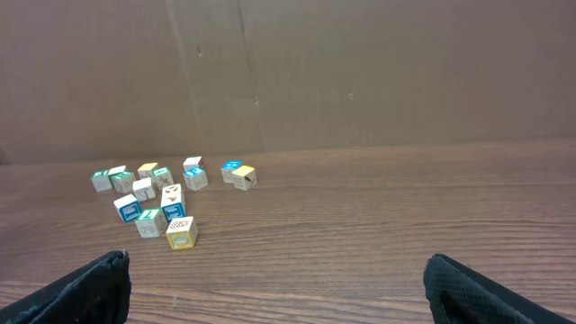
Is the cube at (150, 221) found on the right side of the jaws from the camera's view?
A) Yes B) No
B
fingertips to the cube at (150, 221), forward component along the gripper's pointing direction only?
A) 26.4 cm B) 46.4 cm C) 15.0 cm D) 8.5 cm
A
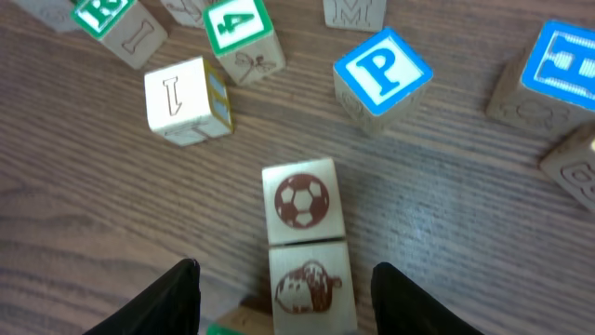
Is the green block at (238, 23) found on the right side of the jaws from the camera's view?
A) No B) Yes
A
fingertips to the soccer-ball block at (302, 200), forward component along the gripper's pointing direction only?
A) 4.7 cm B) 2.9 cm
B
